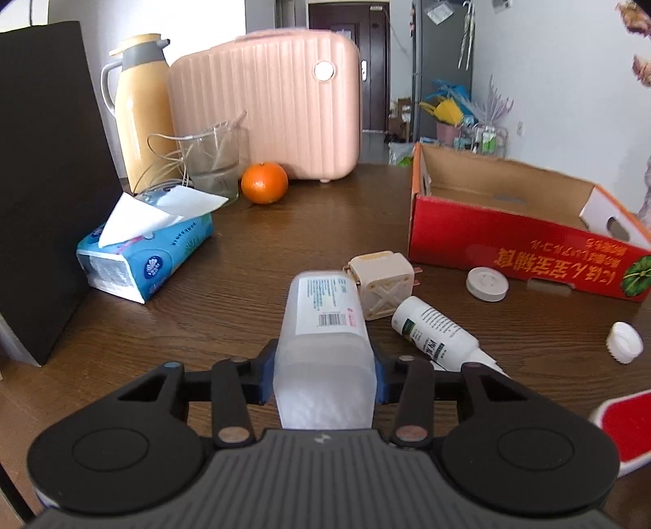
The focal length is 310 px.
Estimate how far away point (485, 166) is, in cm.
40.0
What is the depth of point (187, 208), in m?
0.282
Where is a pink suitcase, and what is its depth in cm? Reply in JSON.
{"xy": [295, 81], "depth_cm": 35.7}
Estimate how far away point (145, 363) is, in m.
0.197
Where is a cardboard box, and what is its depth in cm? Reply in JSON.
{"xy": [523, 221], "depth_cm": 22.1}
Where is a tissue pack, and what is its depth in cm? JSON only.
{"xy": [132, 269], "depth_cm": 22.6}
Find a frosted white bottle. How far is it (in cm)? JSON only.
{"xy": [324, 372], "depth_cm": 10.2}
